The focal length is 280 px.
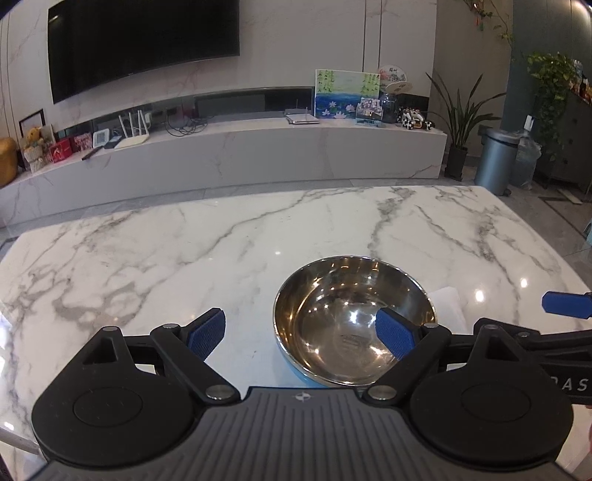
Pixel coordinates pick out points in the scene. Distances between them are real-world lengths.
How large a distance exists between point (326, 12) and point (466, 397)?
5.532 ft

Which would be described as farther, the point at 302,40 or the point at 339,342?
the point at 302,40

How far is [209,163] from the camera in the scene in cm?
131.3

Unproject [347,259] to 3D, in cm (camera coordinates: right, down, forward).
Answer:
(4.1, 1.2, 24.6)

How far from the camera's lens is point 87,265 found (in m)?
0.335

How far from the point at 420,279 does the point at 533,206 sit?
5.988 ft

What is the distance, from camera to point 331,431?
0.157ft

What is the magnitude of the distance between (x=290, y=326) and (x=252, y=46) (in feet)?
4.952

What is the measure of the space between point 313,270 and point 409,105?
1652 mm

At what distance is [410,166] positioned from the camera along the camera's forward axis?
149.1 centimetres

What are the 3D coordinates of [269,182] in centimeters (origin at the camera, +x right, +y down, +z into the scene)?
(-16.6, -33.7, 143.0)

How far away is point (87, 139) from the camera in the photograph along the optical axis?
1263 millimetres

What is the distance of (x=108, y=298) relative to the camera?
28.9 centimetres

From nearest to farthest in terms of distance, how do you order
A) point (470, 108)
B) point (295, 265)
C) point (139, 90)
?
point (295, 265)
point (139, 90)
point (470, 108)

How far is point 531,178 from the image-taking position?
1554mm

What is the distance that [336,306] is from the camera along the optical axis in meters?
0.242

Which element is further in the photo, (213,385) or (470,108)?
(470,108)

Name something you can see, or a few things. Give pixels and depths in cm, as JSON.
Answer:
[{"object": "marble worktop", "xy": [184, 252], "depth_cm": 36.5}]
